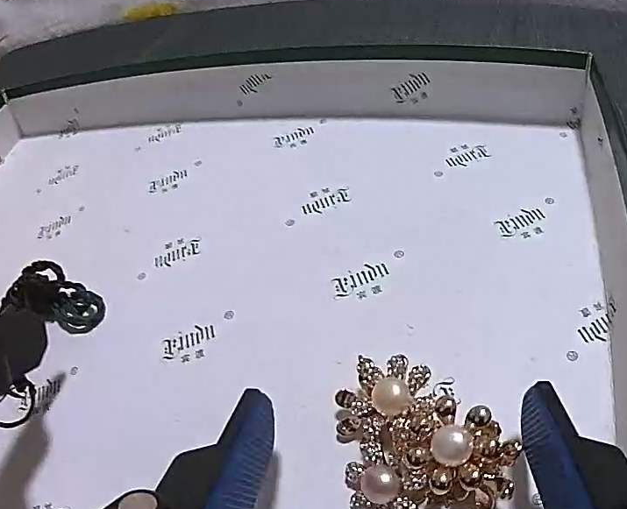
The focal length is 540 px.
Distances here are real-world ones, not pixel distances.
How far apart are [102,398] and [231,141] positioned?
13.1 cm

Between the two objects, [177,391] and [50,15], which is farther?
[50,15]

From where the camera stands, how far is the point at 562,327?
143 mm

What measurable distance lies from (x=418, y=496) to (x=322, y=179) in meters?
0.131

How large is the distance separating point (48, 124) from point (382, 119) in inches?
7.95

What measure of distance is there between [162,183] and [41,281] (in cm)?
7.1

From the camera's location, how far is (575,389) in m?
0.129

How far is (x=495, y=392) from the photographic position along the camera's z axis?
135mm

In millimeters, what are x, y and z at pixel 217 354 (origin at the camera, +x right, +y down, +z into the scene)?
(-30, 30, 162)

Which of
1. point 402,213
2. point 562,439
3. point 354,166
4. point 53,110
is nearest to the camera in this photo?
point 562,439

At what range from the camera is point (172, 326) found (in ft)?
0.569

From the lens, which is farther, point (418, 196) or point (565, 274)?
point (418, 196)

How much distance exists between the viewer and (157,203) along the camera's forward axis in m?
0.221

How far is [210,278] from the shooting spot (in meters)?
0.185

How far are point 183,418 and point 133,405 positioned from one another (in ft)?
0.061

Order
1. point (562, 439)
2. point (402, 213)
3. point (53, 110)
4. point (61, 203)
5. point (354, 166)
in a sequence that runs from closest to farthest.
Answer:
point (562, 439) < point (402, 213) < point (354, 166) < point (61, 203) < point (53, 110)

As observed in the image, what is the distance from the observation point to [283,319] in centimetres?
16.7

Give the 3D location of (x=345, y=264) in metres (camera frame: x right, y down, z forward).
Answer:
(0.011, 0.003, 0.177)

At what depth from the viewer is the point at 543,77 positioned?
197 millimetres

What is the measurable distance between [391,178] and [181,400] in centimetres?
11.2

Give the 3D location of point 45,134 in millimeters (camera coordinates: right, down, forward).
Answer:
(-167, -73, 296)

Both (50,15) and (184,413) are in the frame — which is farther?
(50,15)

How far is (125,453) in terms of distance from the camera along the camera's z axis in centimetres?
14.4
